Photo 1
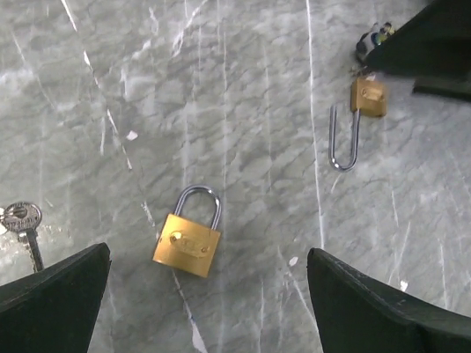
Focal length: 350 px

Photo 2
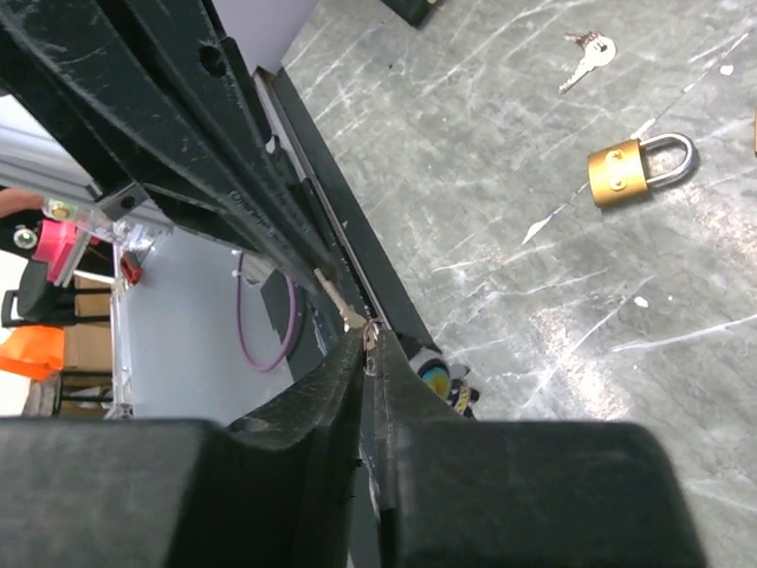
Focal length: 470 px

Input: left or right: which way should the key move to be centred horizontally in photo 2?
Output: Left
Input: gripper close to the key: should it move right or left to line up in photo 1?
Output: Left
